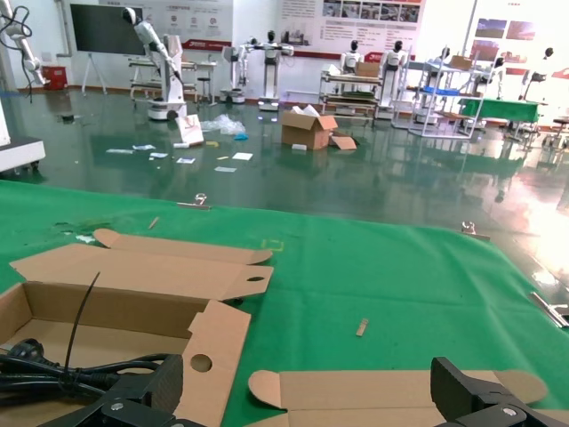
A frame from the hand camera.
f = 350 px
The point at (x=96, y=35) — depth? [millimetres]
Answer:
Close to 5249 millimetres.
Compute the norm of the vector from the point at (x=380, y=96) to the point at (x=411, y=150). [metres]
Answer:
That's roughly 1.482 metres.
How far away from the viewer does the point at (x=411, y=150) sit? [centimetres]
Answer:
Looks like 418.4 centimetres.
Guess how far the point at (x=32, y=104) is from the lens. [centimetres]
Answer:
Maybe 488.8 centimetres.
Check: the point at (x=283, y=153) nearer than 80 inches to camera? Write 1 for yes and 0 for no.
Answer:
0
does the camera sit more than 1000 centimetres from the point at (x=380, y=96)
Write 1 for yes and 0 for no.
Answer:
0
